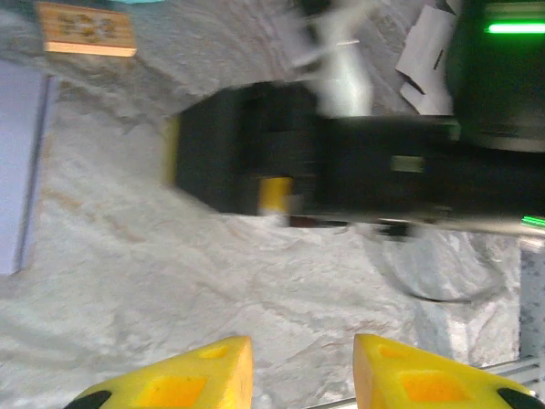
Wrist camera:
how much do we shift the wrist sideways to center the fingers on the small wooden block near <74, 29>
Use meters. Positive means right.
-0.167
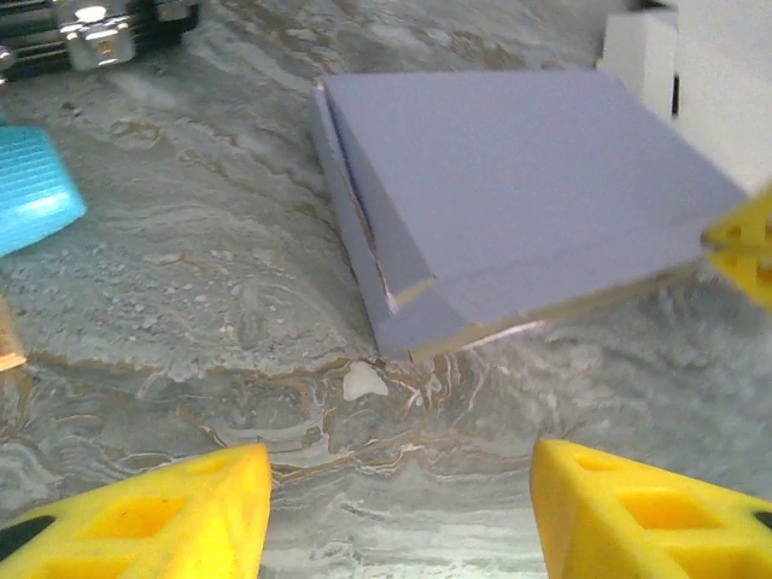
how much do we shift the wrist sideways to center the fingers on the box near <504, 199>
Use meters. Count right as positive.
+0.045
